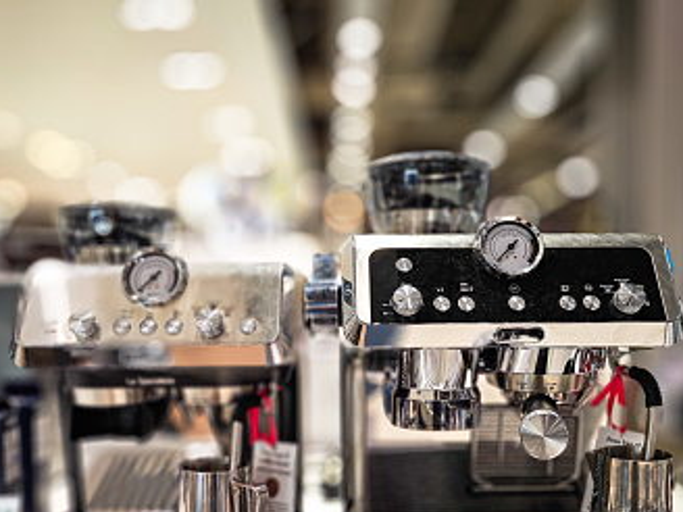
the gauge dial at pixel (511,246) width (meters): 0.062
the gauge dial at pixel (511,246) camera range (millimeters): 1228
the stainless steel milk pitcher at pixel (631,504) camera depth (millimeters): 1247
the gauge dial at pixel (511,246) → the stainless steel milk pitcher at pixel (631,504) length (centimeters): 27.8
